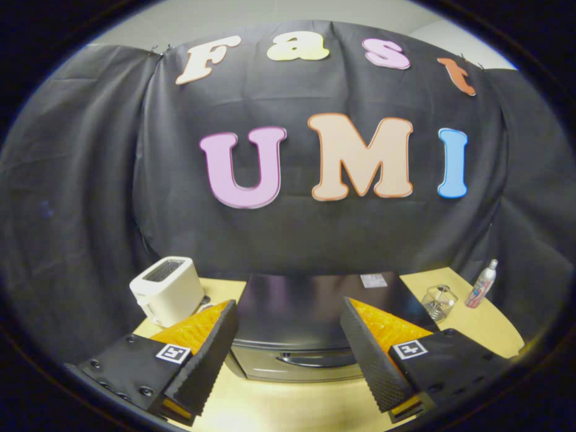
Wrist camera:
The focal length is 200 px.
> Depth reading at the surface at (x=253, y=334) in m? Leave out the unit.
0.237
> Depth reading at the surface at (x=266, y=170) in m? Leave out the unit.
0.637
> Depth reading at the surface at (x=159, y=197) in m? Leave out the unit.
0.686
